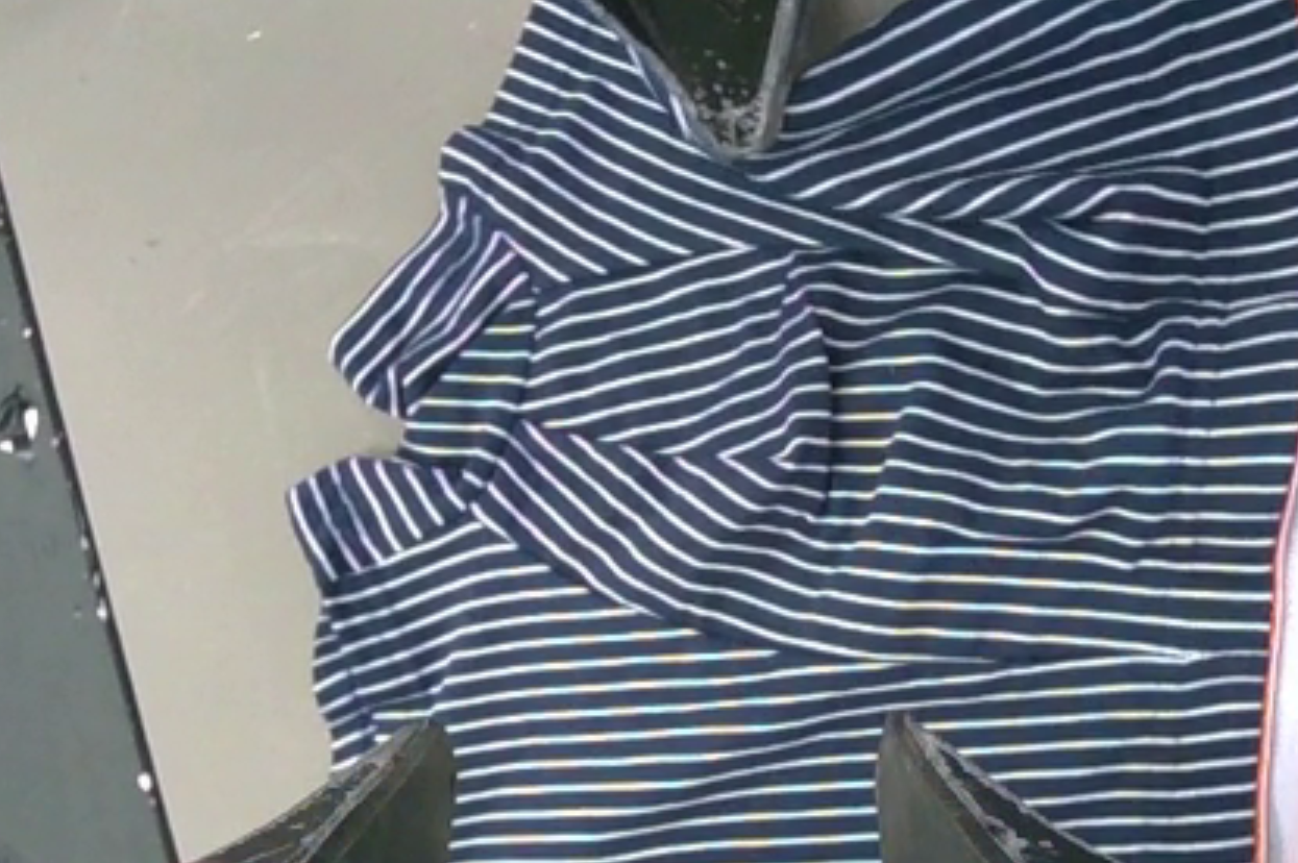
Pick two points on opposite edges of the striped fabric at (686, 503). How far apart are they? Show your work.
True span ≈ 24.6 cm
Opposite edges: (298, 488), (1280, 528)
Apparent span = √((1280 − 298)² + (528 − 488)²) = 983 px
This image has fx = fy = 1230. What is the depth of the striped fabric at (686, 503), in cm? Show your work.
Depth = focal length × true span / apparent span = 1230 × 24.6 / 983 = 30.8 cm
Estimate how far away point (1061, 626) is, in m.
0.282
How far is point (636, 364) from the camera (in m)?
0.315
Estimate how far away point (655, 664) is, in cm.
31.1
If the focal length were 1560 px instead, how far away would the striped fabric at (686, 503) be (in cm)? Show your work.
Depth = focal length × true span / apparent span = 1560 × 24.6 / 983 = 39.0 cm
